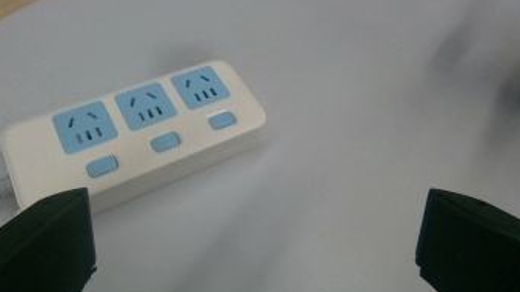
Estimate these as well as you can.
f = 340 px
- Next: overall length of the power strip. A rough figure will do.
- 0.17 meters.
